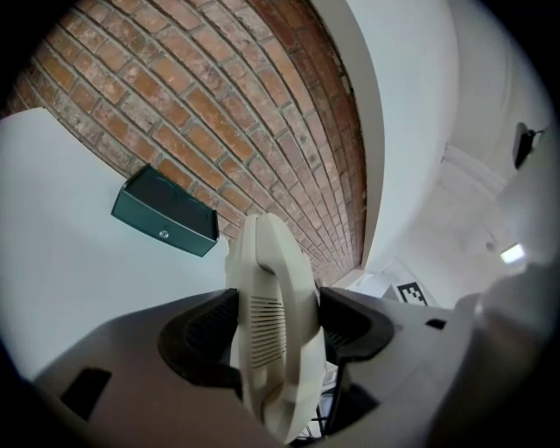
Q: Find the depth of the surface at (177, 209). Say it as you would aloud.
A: Two hundred sixty-four millimetres
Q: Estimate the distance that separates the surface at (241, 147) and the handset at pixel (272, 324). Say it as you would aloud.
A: Three hundred ninety-six millimetres
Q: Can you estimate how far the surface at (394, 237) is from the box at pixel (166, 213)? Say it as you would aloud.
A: Two thousand two hundred thirty-five millimetres
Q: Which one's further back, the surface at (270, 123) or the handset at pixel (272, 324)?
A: The surface at (270, 123)
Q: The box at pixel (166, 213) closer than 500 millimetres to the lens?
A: Yes
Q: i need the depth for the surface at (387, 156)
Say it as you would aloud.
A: Three hundred ninety-five millimetres
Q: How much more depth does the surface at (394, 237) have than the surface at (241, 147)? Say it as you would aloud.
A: One thousand one hundred sixty-seven millimetres
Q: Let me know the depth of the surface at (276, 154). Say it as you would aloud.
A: Three hundred eighty-nine millimetres
